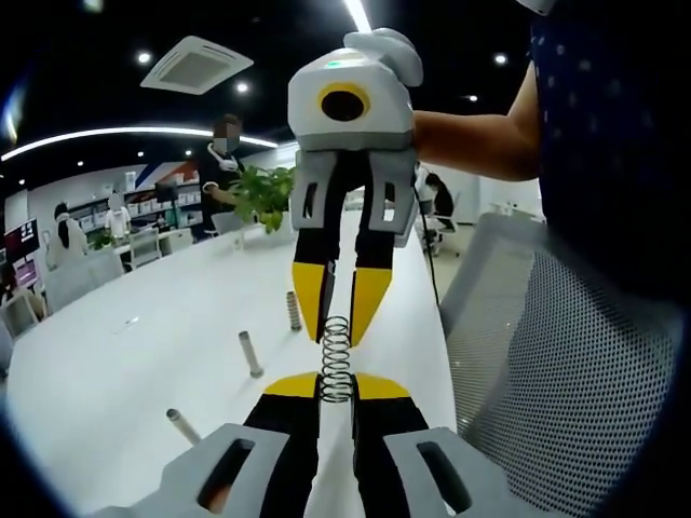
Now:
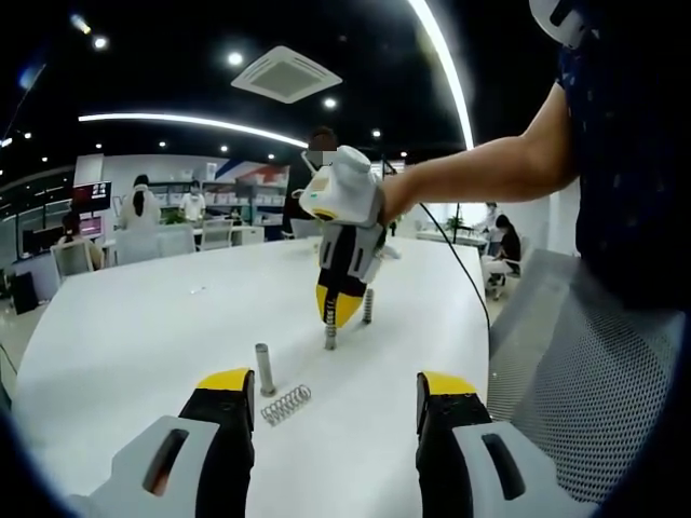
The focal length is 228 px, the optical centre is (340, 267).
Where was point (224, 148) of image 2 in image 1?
[140, 153]
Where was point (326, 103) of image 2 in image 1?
[237, 88]
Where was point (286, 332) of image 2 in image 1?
[210, 361]
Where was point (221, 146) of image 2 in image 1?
[138, 151]
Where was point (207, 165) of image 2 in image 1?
[126, 175]
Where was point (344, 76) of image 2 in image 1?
[254, 56]
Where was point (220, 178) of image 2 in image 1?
[141, 186]
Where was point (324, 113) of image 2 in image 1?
[235, 100]
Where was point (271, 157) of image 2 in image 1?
[188, 153]
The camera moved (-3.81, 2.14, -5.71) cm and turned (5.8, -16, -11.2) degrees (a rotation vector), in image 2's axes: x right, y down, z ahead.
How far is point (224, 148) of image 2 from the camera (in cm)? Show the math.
Match in image 1: (140, 153)
Lens distortion: too large to triangulate
Depth by eye ≈ 432.6 cm
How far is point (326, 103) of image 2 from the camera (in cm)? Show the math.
Match in image 1: (237, 88)
Lens distortion: too large to triangulate
Depth by eye ≈ 291.7 cm
